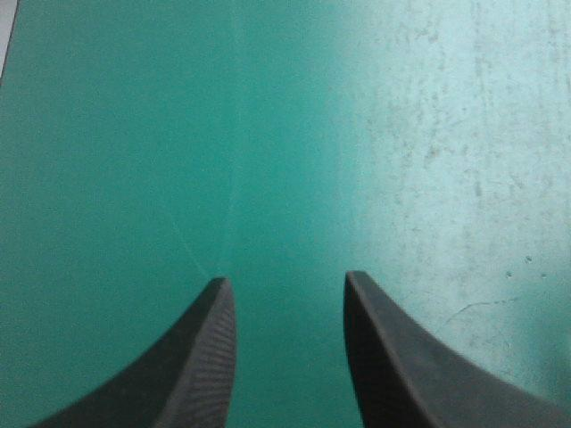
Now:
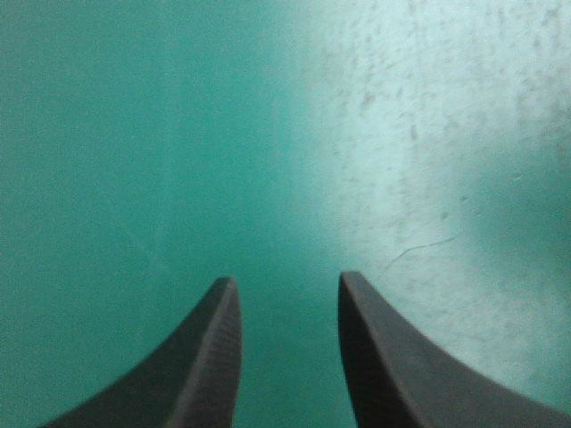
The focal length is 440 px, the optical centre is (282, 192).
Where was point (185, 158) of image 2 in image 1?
[249, 195]
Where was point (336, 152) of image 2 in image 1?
[399, 202]
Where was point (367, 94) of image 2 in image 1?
[431, 148]
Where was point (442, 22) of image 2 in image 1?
[508, 86]
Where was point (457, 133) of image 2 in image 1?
[522, 192]
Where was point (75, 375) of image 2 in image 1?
hidden
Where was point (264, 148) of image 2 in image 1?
[328, 192]
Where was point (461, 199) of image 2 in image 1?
[526, 258]
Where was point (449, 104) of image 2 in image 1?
[514, 164]
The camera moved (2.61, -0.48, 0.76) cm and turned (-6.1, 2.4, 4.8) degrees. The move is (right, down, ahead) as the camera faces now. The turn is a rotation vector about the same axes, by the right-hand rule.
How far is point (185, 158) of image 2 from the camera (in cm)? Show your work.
Match in image 1: (249, 195)
Lens distortion: small
Corrected for the turn = (249, 195) rotated by (6.1, -2.4, -4.8) degrees = (229, 152)
Parallax in x = 229 - 185 = 44 px
Pixels from centre = 229 - 282 = -53 px
Depth = (focal length · move right - pixels from centre · move ahead) / parallax = (440 · 2.61 - (-53) · 0.76) / 44 = (1148.4 - (-40.28)) / 44 = 1188.68 / 44 = 27.0 cm
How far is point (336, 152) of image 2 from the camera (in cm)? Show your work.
Match in image 1: (399, 202)
Lens distortion: small
Corrected for the turn = (399, 202) rotated by (6.1, -2.4, -4.8) degrees = (378, 146)
Parallax in x = 378 - 336 = 42 px
Pixels from centre = 378 - 282 = 96 px
Depth = (focal length · move right - pixels from centre · move ahead) / parallax = (440 · 2.61 - 96 · 0.76) / 42 = (1148.4 - 72.96) / 42 = 1075.44 / 42 = 25.6 cm
